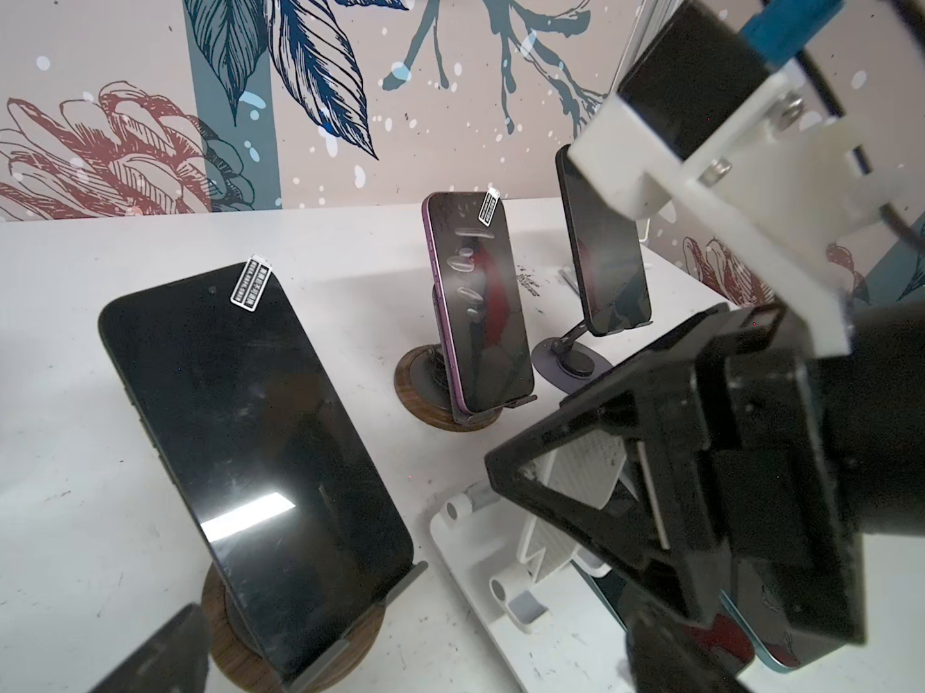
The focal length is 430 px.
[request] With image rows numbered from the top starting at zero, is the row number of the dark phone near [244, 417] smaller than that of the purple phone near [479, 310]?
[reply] No.
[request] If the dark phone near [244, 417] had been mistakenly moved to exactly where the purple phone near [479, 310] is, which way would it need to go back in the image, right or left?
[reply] Left.
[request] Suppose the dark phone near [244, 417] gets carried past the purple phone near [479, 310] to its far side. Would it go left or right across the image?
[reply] Right.
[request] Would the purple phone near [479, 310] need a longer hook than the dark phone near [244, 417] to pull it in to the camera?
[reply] Yes.
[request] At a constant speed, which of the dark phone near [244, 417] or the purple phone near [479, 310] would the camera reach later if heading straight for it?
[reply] The purple phone.
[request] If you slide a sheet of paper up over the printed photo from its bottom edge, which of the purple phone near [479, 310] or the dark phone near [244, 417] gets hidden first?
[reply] The dark phone.
